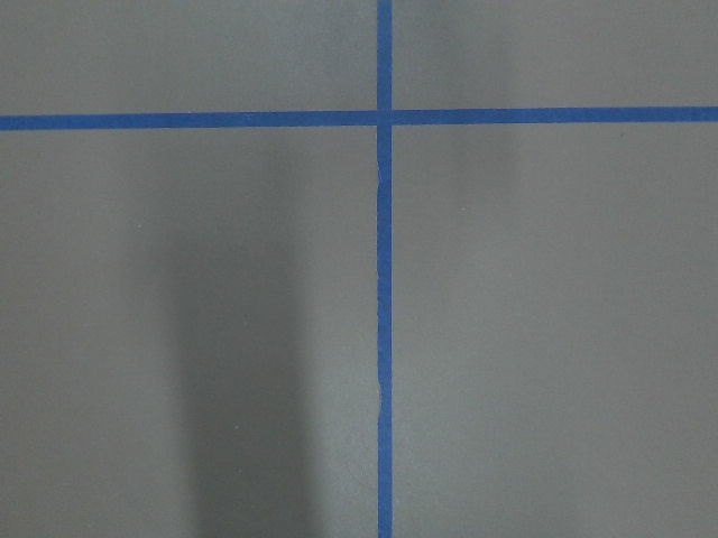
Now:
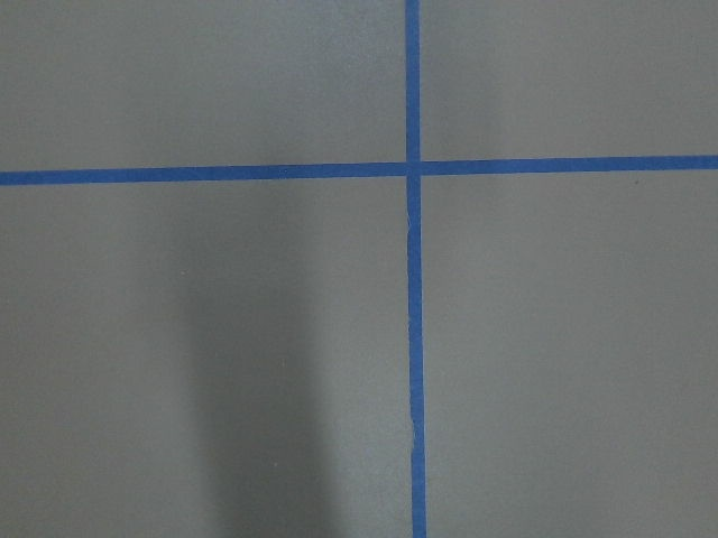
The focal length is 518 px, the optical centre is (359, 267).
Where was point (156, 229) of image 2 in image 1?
[112, 178]
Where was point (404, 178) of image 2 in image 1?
[375, 128]
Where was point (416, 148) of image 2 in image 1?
[388, 95]
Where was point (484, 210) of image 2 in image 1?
[458, 163]
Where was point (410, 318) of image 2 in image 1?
[378, 277]
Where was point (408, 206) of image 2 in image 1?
[379, 158]
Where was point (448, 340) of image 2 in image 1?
[418, 299]
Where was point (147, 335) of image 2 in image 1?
[103, 291]
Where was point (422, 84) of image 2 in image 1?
[395, 26]
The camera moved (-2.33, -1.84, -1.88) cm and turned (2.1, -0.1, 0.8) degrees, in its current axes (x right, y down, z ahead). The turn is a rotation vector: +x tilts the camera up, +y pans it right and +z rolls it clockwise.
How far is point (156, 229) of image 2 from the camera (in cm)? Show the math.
Same point in image 1: (112, 178)
Lens distortion: small
With the camera's turn undone = (112, 178) rotated by (-2.1, 0.1, -0.8) degrees = (113, 201)
Shift in x = 113 − 156 = -43 px
Pixels from centre = 113 − 359 = -246 px
Depth = (focal length × move right − pixels from centre × move ahead) ÷ shift = (518 × (-2.33) − (-246) × (-1.88)) ÷ (-43) = (-1206.94 − 462.48) ÷ (-43) = -1669.42 ÷ (-43) = 38.8 cm
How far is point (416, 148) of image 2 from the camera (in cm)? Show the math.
Same point in image 1: (388, 95)
Lens distortion: small
With the camera's turn undone = (388, 95) rotated by (-2.1, 0.1, -0.8) degrees = (386, 115)
Shift in y = 115 − 148 = -33 px
Pixels from centre = 115 − 267 = -152 px
Depth = (focal length × move down − pixels from centre × move ahead) ÷ shift = (518 × (-1.84) − (-152) × (-1.88)) ÷ (-33) = (-953.12 − 285.76) ÷ (-33) = -1238.88 ÷ (-33) = 37.5 cm
